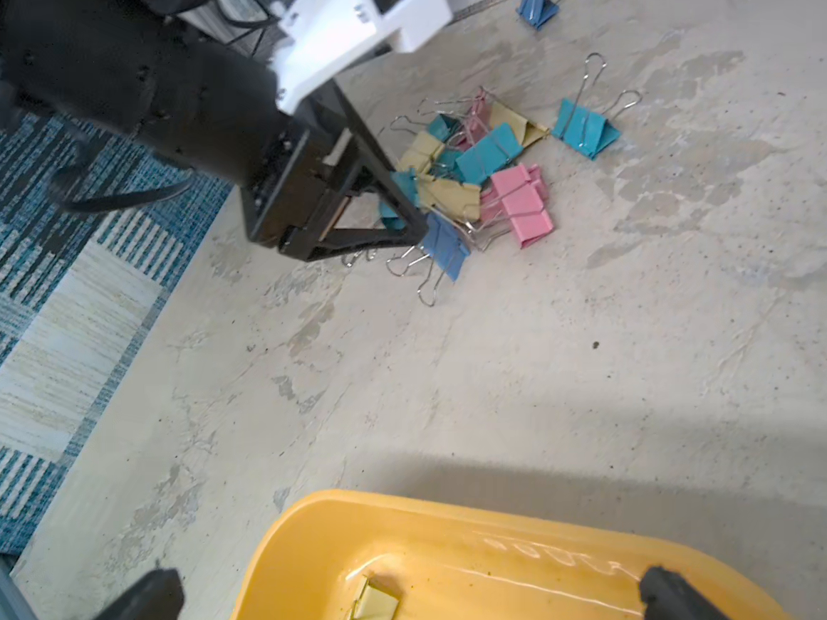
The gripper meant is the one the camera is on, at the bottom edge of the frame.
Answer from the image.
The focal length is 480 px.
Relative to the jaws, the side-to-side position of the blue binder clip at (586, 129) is 12 centimetres to the right.
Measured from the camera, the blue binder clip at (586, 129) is 35 centimetres away.
